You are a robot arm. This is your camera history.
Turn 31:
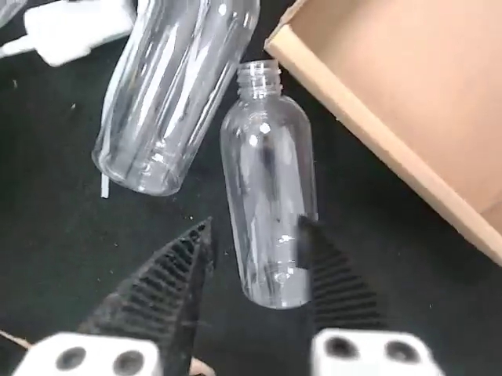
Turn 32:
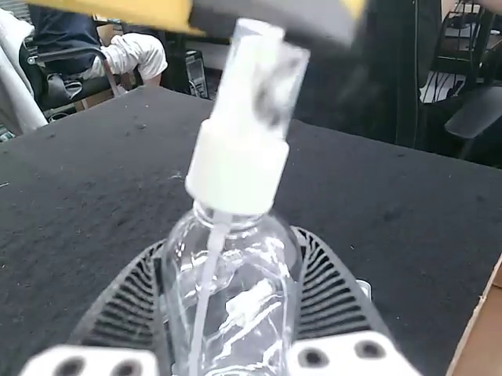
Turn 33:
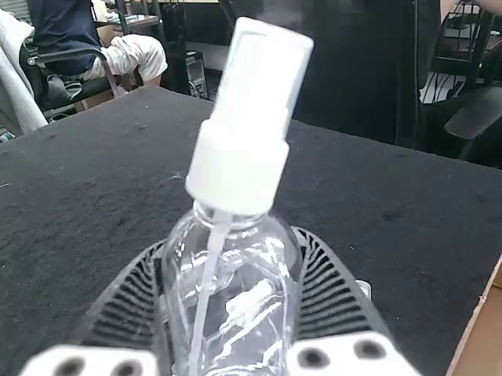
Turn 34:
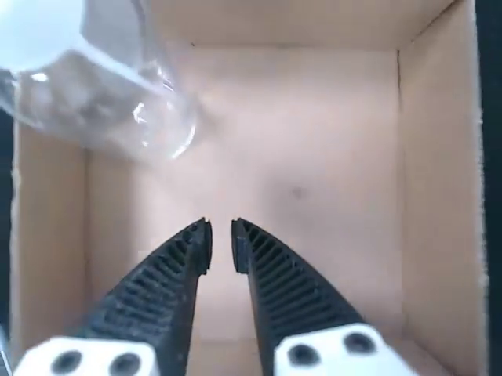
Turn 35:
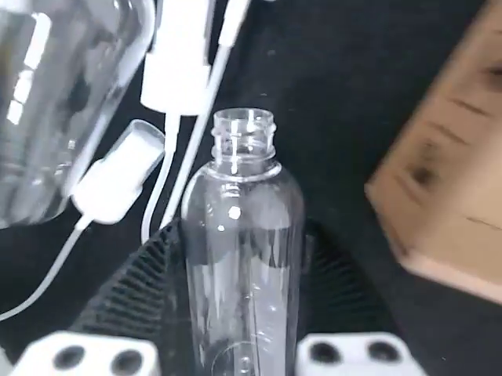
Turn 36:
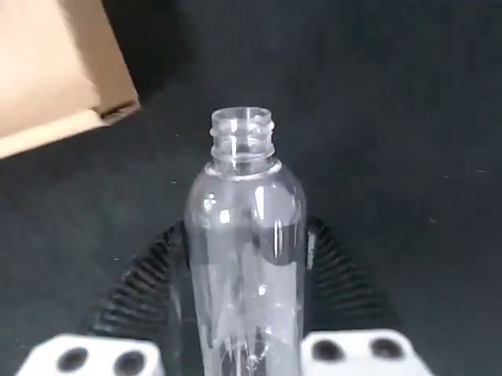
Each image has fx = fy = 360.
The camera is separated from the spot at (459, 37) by 0.174 m.
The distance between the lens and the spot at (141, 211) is 0.205 m.
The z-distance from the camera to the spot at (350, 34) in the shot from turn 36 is 0.173 m.
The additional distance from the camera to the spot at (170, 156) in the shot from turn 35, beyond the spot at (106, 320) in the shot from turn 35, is 0.067 m.
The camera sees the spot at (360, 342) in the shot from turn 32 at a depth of 0.079 m.
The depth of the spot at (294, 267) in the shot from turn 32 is 0.110 m.
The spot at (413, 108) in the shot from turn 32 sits 0.651 m from the camera.
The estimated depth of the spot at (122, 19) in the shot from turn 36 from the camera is 0.168 m.
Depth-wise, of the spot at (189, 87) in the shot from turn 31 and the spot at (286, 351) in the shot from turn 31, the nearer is the spot at (189, 87) in the shot from turn 31.
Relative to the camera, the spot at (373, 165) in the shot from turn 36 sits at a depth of 0.197 m.
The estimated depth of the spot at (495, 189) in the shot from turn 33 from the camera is 0.354 m.
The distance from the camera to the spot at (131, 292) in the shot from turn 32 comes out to 0.098 m.
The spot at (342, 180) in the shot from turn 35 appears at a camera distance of 0.159 m.
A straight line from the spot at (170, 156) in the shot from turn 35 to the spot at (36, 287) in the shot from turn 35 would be 0.116 m long.
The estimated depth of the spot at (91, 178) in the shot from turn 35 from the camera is 0.155 m.
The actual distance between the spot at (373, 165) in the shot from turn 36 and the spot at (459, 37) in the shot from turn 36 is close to 0.074 m.
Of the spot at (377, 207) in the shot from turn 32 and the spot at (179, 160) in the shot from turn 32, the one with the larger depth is the spot at (179, 160) in the shot from turn 32.
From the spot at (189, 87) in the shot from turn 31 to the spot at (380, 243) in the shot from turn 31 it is 0.141 m.
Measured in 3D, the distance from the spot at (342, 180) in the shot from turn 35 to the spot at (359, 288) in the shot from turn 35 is 0.070 m.
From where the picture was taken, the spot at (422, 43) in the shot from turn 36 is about 0.175 m away.
